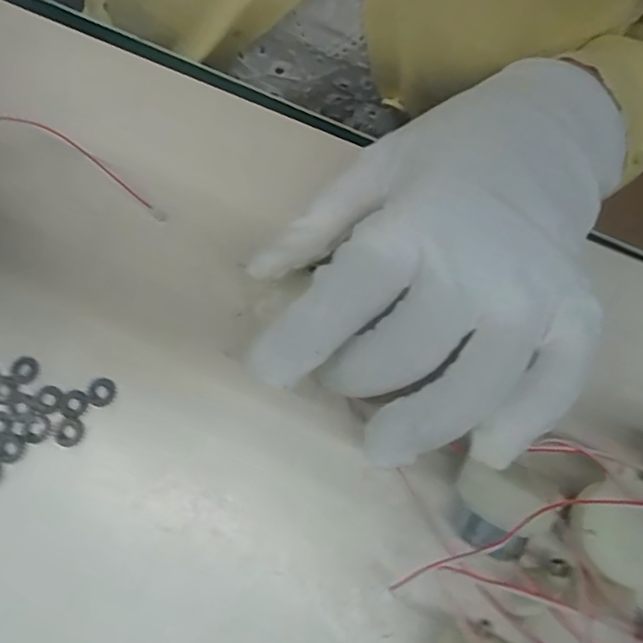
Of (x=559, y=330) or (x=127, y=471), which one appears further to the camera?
(x=127, y=471)

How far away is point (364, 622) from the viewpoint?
19.2 cm

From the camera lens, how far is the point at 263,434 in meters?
0.207

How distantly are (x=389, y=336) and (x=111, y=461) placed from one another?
11.2 cm

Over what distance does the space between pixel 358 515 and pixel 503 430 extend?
6.1 cm

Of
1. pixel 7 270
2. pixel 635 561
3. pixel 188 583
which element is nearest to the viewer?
pixel 635 561

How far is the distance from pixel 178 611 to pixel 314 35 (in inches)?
9.38

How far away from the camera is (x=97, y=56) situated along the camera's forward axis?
24.5cm

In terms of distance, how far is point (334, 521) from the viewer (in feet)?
0.658

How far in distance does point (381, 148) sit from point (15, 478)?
0.586 feet

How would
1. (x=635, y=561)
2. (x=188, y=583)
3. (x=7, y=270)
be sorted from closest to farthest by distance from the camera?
(x=635, y=561) → (x=188, y=583) → (x=7, y=270)

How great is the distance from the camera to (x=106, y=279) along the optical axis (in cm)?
22.4

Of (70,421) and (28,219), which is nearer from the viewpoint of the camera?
(70,421)

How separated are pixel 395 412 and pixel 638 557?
86 millimetres

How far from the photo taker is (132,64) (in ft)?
0.808

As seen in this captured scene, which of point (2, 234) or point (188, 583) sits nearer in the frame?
point (188, 583)

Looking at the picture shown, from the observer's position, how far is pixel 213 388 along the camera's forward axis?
0.211 metres

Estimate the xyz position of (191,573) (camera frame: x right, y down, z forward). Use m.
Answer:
(-0.046, 0.090, 0.199)

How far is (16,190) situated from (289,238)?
0.124 meters

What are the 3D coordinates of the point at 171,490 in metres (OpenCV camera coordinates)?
(-0.054, 0.061, 0.202)

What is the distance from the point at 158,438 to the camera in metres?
0.206

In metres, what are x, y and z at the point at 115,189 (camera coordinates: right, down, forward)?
(-0.085, -0.054, 0.231)

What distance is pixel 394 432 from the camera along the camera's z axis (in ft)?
0.597
